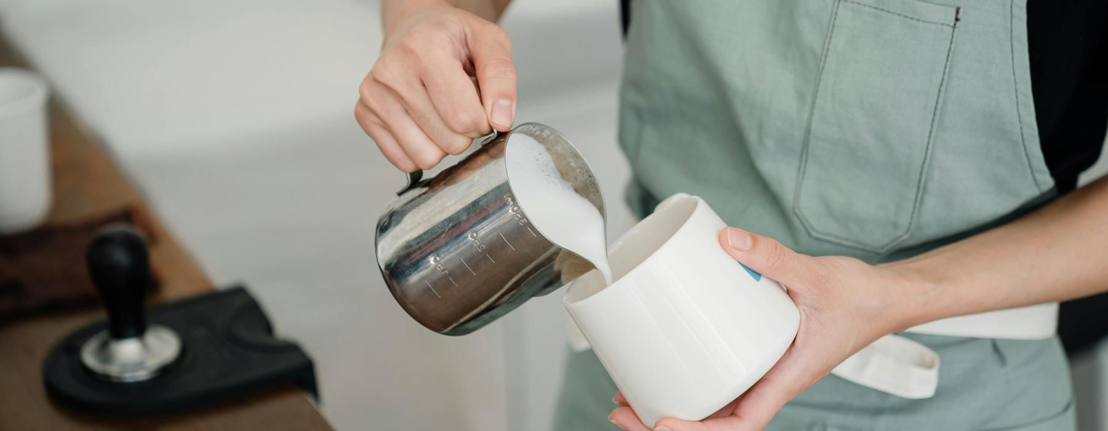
the black rubber tamper mat camera range ... 89 centimetres
the stainless steel milk pitcher camera range ... 73 centimetres
measured distance the coffee tamper located at [125, 311] to the mug rim located at [620, 242] ... 30 centimetres
measured depth of the mug rim located at [620, 242] ... 81 centimetres
